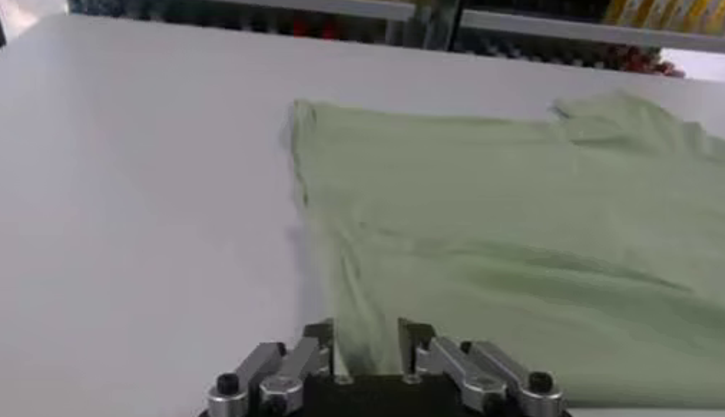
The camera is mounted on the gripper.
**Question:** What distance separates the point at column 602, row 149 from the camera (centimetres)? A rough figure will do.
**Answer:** About 51 centimetres.

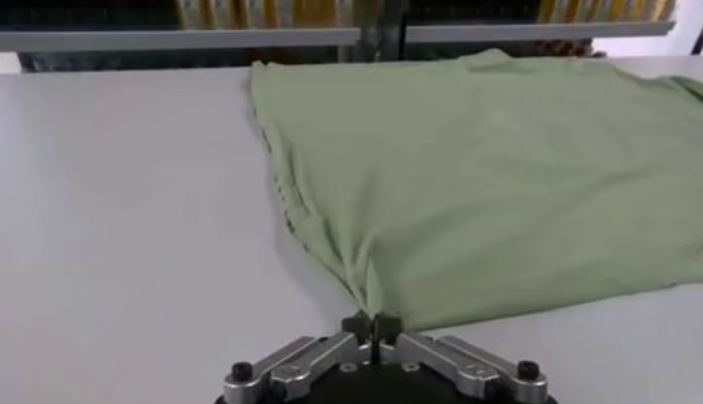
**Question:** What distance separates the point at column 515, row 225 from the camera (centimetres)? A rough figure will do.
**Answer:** About 32 centimetres.

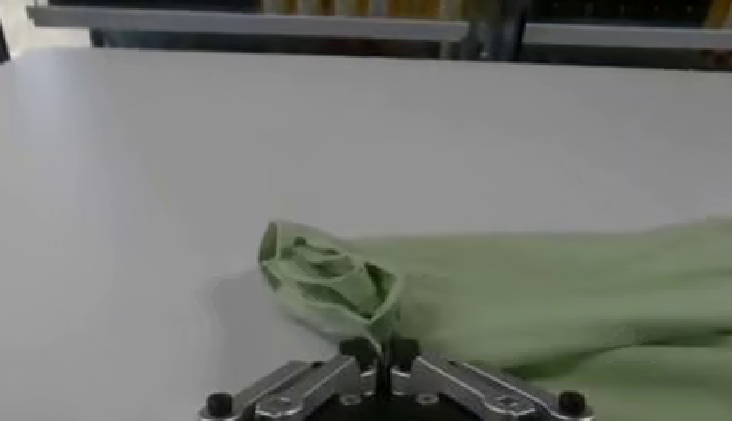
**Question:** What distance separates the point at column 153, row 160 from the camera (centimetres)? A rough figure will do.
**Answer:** About 38 centimetres.

